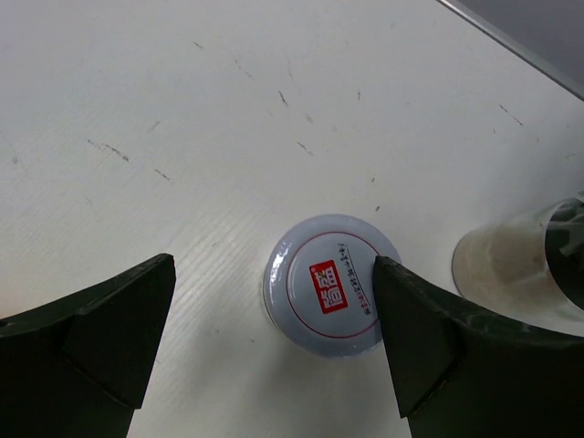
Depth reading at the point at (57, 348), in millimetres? Around 75 mm.
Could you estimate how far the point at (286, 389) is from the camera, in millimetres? Around 227 mm.
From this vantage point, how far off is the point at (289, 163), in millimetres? Around 263 mm.
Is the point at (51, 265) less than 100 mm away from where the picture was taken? No.
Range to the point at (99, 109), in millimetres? Around 259 mm.
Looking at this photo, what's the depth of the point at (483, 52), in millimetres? Around 301 mm.
